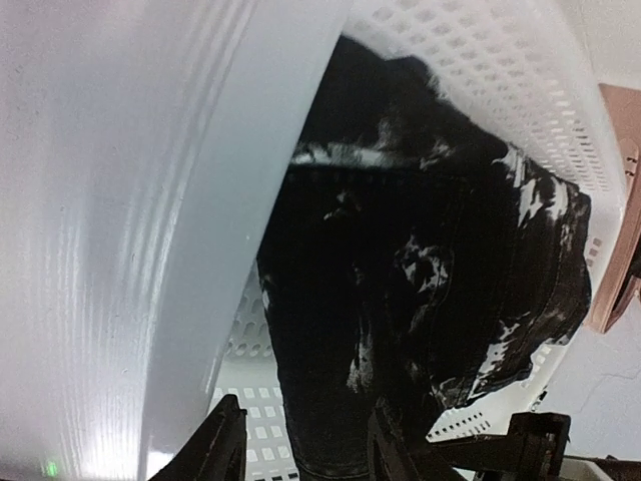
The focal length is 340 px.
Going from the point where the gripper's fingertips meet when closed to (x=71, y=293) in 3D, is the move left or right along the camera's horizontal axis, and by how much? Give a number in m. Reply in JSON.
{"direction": "left", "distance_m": 0.121}

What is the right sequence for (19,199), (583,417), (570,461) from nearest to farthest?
(19,199)
(570,461)
(583,417)

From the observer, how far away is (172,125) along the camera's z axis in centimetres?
14.1

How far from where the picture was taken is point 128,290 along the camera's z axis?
0.514ft

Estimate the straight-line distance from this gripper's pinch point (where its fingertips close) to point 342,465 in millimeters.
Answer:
74

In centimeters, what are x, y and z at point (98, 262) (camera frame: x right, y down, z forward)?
(-10.4, 1.3, 14.5)

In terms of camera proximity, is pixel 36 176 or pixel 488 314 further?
pixel 488 314

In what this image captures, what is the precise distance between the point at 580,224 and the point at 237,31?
10.39 inches

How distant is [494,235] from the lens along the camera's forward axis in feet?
0.618

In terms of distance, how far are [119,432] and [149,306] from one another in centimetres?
10.9

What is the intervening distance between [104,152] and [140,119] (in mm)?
22

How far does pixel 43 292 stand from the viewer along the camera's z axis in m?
0.134

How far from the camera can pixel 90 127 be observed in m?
0.123

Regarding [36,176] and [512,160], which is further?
[512,160]

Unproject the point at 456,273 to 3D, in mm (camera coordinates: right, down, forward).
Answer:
(86, 23, 193)

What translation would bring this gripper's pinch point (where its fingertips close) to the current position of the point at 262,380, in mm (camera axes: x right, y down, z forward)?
(-33, 48, 128)

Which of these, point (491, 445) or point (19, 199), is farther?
point (491, 445)

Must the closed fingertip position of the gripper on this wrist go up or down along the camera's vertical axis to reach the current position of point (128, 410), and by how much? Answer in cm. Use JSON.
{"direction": "down", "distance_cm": 6.1}

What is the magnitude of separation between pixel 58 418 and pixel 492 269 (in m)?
0.293

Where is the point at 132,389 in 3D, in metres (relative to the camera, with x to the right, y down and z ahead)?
(-0.111, 0.095, 0.177)

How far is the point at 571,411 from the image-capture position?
23.90 inches

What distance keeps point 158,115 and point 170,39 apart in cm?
3.5

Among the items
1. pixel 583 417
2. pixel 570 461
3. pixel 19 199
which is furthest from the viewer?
pixel 583 417

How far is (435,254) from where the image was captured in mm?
190

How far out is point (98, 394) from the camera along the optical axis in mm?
167

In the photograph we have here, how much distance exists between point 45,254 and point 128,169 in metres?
0.060

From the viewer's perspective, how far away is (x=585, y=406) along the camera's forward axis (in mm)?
578
